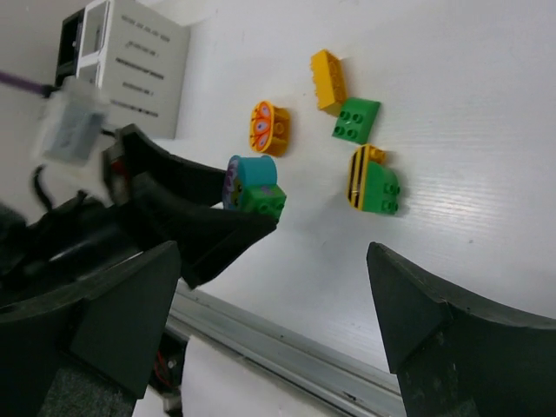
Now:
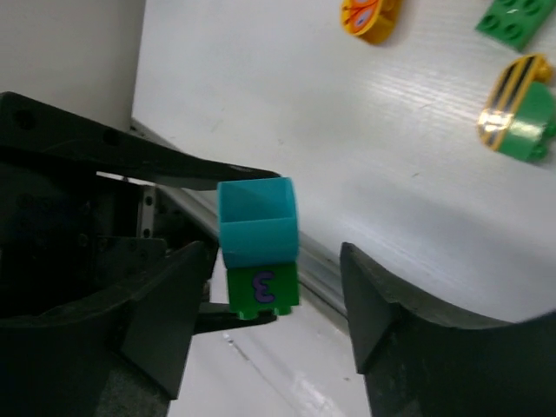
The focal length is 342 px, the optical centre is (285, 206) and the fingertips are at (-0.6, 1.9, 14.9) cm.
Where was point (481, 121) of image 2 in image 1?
[348, 192]
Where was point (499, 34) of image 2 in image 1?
[346, 136]
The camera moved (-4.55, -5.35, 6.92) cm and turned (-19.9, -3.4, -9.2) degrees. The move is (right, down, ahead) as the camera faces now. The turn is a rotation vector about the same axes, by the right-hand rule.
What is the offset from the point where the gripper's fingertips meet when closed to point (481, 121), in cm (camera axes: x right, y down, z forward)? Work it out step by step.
In image 1: (348, 192)
Lens distortion: small
Without the rotation = (348, 192) rotated by (19.9, 3.4, 9.2) degrees = (387, 79)
Parallax in x = 387 − 481 = -94 px
Pixels from centre = 387 − 285 = 102 px
Depth = (focal length × move right − pixels from centre × move ahead) / parallax = (342 × (-4.55) − 102 × 6.92) / (-94) = (-1556.1 − 705.84) / (-94) = -2261.94 / (-94) = 24.1 cm
Right of the camera ≈ 14.0 cm
Down from the camera ≈ -6.1 cm
Offset = (right, down, depth) − fingertips = (14.0, -6.1, 24.1) − (-0.6, 1.9, 14.9) = (14.6, -8.0, 9.2) cm
Between the fingers? no
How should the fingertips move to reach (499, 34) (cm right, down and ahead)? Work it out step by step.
In image 1: (346, 136)
Lens distortion: small
Without the rotation = (346, 136) rotated by (19.9, 3.4, 9.2) degrees = (400, 10)
Parallax in x = 400 − 499 = -99 px
Pixels from centre = 400 − 285 = 115 px
Depth = (focal length × move right − pixels from centre × move ahead) / parallax = (342 × (-4.55) − 115 × 6.92) / (-99) = (-1556.1 − 795.8) / (-99) = -2351.9 / (-99) = 23.8 cm
Right of the camera ≈ 15.2 cm
Down from the camera ≈ -12.1 cm
Offset = (right, down, depth) − fingertips = (15.2, -12.1, 23.8) − (-0.6, 1.9, 14.9) = (15.8, -14.0, 8.9) cm
Between the fingers? no
